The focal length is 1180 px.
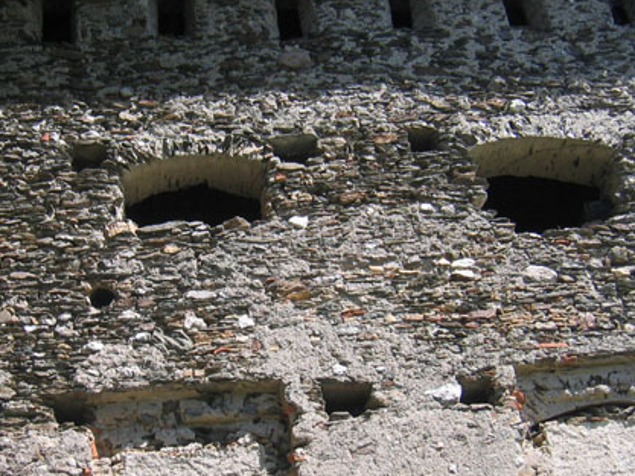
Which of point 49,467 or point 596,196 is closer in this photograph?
point 49,467

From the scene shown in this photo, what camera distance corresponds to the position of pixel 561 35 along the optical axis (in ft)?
31.7

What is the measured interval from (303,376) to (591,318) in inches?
77.9

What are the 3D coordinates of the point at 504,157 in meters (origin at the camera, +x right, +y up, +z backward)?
(1.41, 0.61, -9.01)

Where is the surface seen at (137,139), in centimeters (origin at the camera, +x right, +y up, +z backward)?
(-131, 72, -869)

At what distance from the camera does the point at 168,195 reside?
898cm

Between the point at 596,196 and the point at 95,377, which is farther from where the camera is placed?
the point at 596,196

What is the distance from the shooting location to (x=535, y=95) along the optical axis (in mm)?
9179

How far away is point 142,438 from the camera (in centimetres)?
729

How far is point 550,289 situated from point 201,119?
2.86 m

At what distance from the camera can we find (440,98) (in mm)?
9095

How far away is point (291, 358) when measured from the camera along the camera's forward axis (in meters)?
7.53

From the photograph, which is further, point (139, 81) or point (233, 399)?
point (139, 81)

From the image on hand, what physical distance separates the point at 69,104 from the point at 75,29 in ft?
2.79

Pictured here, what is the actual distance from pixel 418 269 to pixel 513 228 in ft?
2.80

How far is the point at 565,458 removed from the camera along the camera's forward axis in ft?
24.0

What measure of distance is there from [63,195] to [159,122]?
0.95 m

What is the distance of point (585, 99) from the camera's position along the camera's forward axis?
30.2 ft

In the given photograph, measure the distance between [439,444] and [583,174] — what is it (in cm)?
293

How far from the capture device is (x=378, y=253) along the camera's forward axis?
810cm

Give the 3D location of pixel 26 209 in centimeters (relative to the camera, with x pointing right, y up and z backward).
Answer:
(-204, 20, -827)
